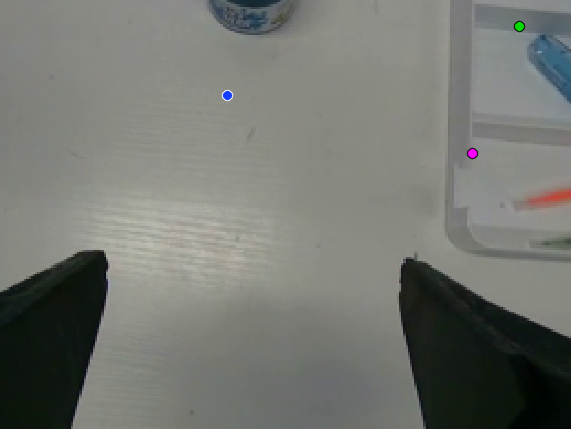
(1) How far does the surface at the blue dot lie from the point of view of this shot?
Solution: 36.6 cm
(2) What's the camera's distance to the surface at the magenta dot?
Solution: 37.2 cm
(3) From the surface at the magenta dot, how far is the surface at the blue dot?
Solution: 17.1 cm
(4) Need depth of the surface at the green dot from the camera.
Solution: 38.4 cm
